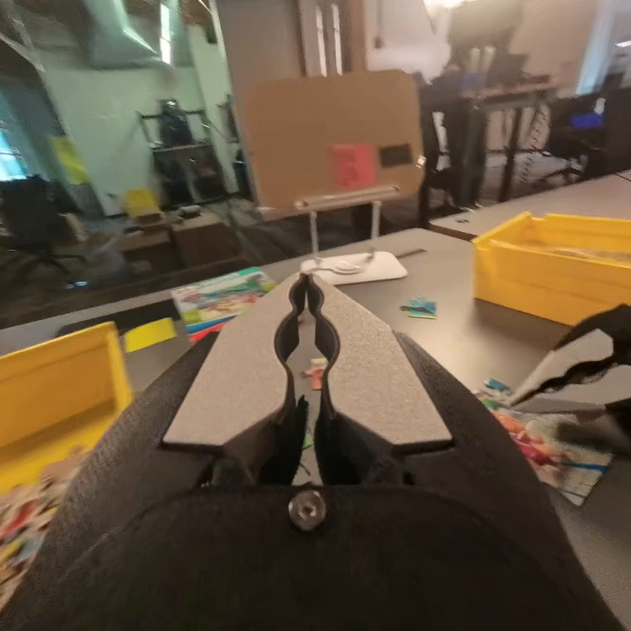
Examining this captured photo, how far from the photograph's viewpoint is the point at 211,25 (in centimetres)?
339.9

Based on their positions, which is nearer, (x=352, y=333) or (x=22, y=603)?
(x=22, y=603)

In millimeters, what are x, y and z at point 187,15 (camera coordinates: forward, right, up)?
(3151, -1398, 3288)

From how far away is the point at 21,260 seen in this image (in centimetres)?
347.6

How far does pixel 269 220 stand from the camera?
4.273 metres

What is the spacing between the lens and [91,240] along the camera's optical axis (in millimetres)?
4405

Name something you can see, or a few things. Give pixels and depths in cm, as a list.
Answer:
- puzzle box [220, 297]: 54.6 cm
- grey table [455, 320]: 47.8 cm
- yellow bin [571, 266]: 39.3 cm
- white stand [355, 266]: 68.6 cm

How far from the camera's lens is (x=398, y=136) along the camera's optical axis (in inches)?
23.41

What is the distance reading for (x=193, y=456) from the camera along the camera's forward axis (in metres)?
0.063

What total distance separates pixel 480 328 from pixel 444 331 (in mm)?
52

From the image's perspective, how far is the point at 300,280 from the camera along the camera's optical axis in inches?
4.86

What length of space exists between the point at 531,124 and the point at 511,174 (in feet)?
1.587

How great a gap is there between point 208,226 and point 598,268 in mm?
2887

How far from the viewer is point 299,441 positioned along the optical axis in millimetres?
314

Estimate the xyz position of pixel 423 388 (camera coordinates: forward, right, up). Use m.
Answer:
(0.078, 0.028, -0.019)

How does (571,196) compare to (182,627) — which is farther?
(571,196)

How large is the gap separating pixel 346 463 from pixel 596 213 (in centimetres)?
98.5

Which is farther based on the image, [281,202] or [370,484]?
[281,202]
